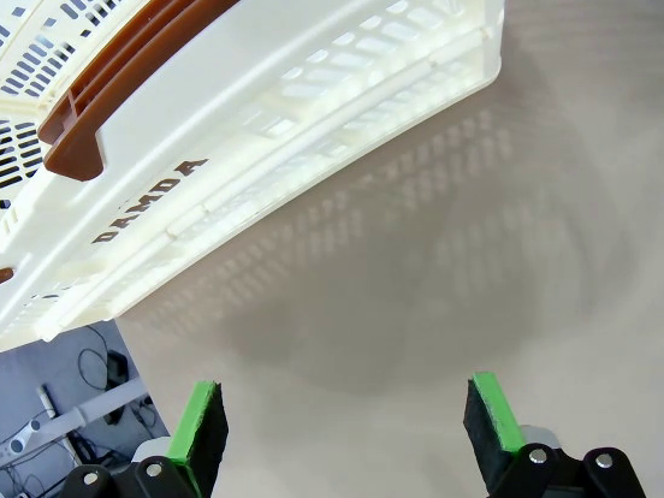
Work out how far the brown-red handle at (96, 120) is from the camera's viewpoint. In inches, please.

Roughly 3.9 inches

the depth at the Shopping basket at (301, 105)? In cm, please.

Roughly 17.2 centimeters

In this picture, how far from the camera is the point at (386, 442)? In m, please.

Roughly 0.290 meters

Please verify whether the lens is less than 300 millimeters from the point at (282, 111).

Yes

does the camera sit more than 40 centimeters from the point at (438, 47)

No

